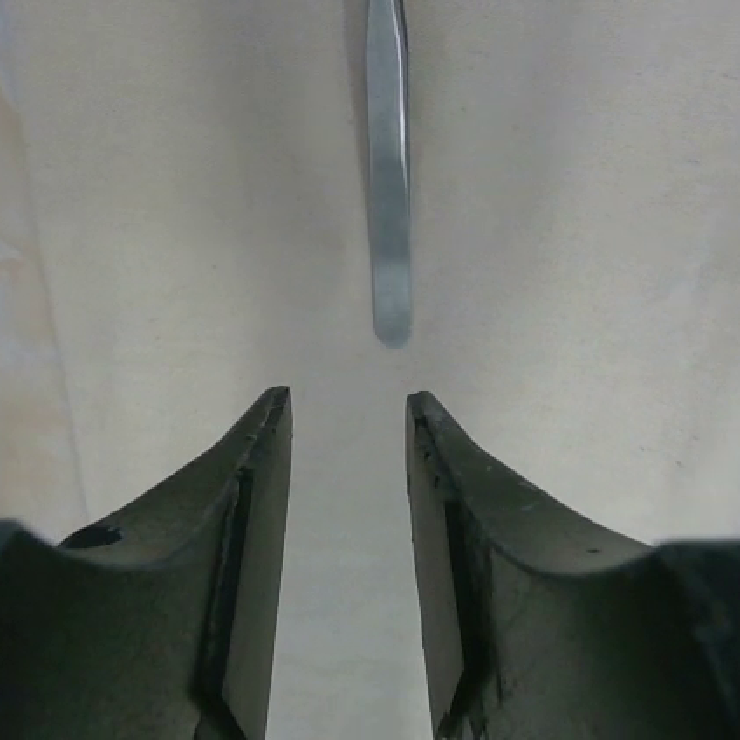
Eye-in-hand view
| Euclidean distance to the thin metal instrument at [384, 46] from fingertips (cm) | 9 |
